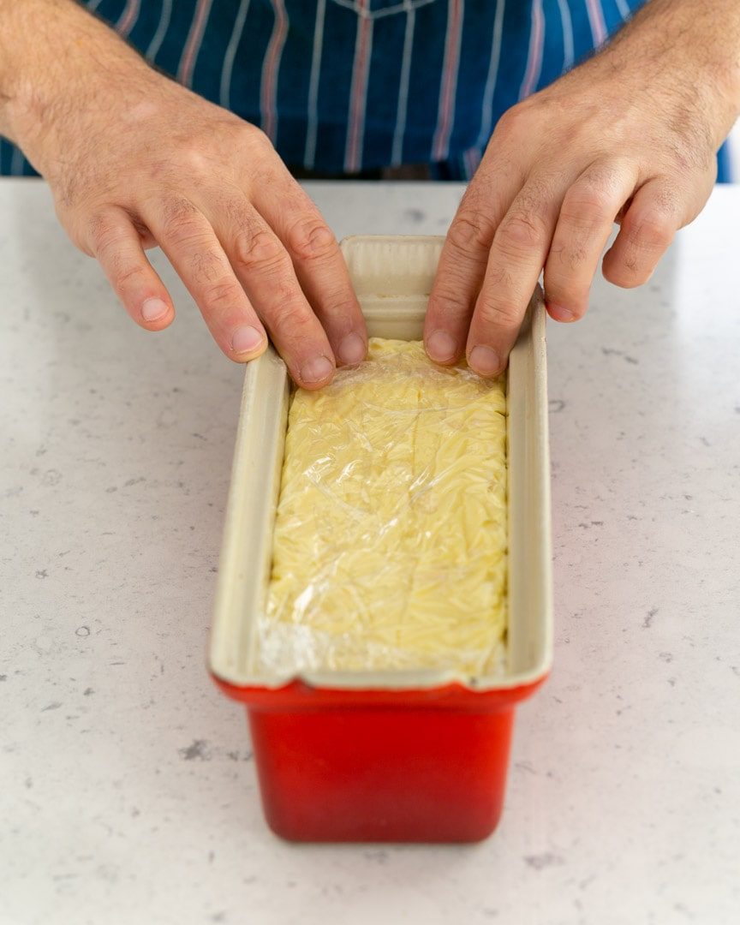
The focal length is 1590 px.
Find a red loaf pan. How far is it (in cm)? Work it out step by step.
Location: (400, 713)
Opposite edges: (372, 838), (408, 241)
Span in the image = sqrt((408 - 372)^2 + (838 - 241)^2) = 598 px
Actual span ≈ 21.5 cm
Depth = focal length * actual span / span in the image = 1590 * 21.5 / 598 = 57.2 cm
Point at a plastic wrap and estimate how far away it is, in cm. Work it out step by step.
Location: (390, 522)
Opposite edges: (365, 669), (420, 344)
Span in the image = sqrt((420 - 365)^2 + (669 - 344)^2) = 330 px
Actual span ≈ 13.1 cm
Depth = focal length * actual span / span in the image = 1590 * 13.1 / 330 = 63.1 cm
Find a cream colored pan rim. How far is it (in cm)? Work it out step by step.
Location: (261, 468)
Opposite edges: (327, 686), (442, 239)
Span in the image = sqrt((442 - 327)^2 + (686 - 239)^2) = 462 px
Actual span ≈ 17.9 cm
Depth = focal length * actual span / span in the image = 1590 * 17.9 / 462 = 61.6 cm
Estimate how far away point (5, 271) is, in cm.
86.9
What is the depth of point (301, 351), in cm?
69.1
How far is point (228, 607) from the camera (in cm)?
56.0
